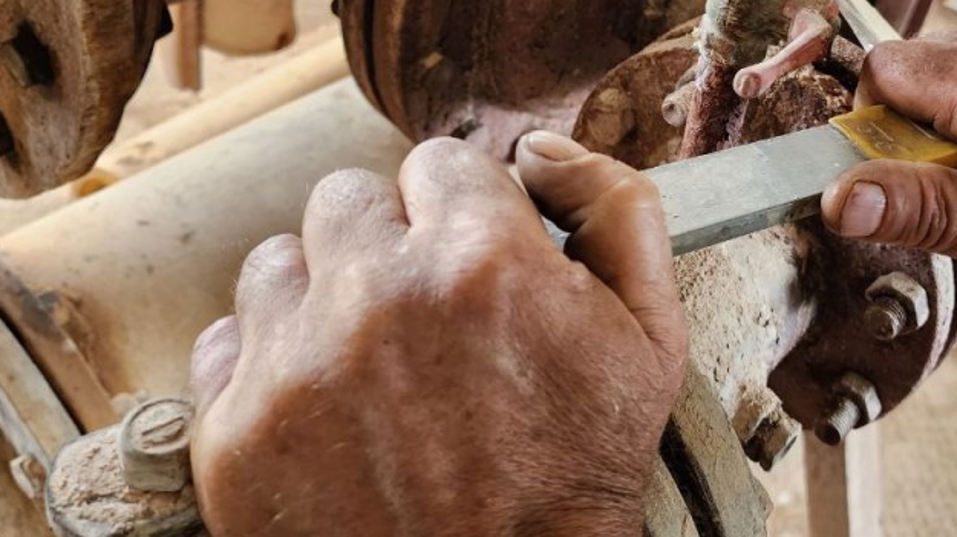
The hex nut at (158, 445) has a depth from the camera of 32.8 cm.
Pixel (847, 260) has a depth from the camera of 55.5 cm.
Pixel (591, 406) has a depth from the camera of 35.1 cm.
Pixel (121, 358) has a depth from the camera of 67.2 cm.
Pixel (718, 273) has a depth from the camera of 51.5 cm.
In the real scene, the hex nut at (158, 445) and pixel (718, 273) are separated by 24.9 cm, point to point.
